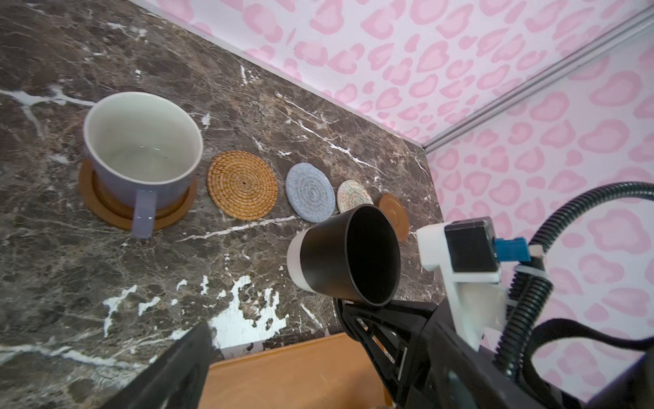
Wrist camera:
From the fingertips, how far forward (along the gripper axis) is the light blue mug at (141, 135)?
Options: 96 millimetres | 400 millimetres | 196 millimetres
196 millimetres
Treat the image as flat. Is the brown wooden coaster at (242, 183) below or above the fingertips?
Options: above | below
above
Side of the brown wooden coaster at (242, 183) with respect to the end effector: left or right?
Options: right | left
left
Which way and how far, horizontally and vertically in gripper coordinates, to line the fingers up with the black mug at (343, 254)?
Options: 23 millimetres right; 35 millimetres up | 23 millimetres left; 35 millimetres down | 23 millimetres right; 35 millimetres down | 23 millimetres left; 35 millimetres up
23 millimetres right; 35 millimetres down
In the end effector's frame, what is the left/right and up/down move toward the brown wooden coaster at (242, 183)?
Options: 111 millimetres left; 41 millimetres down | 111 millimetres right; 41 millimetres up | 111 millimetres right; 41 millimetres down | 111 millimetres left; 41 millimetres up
111 millimetres left; 41 millimetres down
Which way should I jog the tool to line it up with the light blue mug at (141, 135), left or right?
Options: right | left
left
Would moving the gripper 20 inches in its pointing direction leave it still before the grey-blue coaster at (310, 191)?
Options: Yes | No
No
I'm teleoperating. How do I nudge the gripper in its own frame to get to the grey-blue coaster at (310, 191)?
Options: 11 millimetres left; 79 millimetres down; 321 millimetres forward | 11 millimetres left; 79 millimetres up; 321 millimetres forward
11 millimetres left; 79 millimetres down; 321 millimetres forward
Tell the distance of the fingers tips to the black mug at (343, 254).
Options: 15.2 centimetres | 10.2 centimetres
10.2 centimetres
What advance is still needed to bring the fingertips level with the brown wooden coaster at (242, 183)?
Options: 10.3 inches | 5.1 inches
10.3 inches
